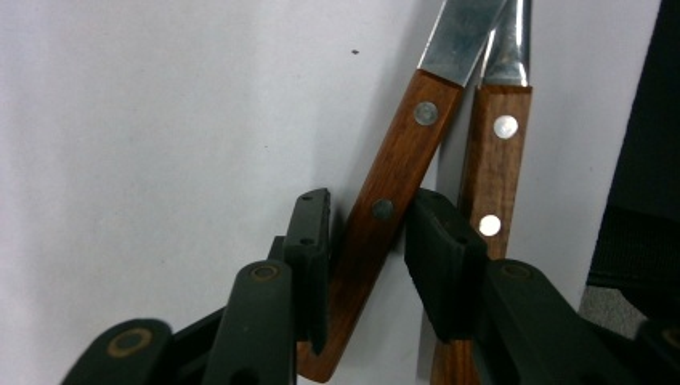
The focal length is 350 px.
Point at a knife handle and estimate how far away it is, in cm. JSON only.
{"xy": [420, 122], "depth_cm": 9.6}
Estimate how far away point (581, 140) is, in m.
0.104
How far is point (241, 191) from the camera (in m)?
0.110
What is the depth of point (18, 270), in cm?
11.8
